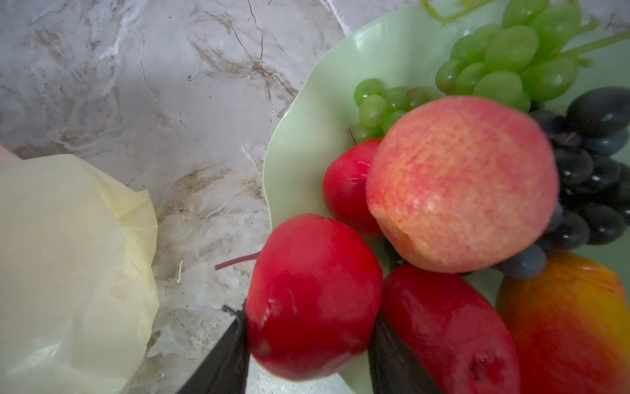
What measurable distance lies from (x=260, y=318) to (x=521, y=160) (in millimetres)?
93

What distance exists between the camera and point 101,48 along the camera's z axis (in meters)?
0.254

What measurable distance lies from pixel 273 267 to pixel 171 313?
166mm

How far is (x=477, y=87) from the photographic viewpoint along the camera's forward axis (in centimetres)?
11.2

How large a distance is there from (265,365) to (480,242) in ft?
0.262

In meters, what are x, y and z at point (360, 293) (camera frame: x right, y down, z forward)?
(0.018, 0.033, 0.080)

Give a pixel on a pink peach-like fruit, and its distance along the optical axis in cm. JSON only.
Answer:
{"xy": [460, 184], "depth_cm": 6.6}

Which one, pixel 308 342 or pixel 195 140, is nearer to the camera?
pixel 308 342

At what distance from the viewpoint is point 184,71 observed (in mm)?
231

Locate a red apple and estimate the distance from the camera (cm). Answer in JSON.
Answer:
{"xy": [310, 296], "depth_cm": 7.5}

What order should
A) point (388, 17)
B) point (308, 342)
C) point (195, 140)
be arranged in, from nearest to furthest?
point (308, 342) < point (388, 17) < point (195, 140)

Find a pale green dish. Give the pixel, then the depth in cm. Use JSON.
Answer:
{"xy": [307, 112], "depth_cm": 13.9}

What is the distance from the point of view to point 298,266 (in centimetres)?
7.9

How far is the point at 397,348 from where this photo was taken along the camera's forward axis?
7.1cm

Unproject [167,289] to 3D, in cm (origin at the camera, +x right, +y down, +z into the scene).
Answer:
(-12.5, 7.6, 19.3)

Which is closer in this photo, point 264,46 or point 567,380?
point 567,380

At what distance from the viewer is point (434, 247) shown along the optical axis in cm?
7.3

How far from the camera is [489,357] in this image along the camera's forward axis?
0.079 m

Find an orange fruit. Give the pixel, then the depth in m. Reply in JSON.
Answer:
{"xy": [562, 324], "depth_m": 0.085}

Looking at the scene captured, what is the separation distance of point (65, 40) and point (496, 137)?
0.432 m

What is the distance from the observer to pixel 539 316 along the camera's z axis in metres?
0.091
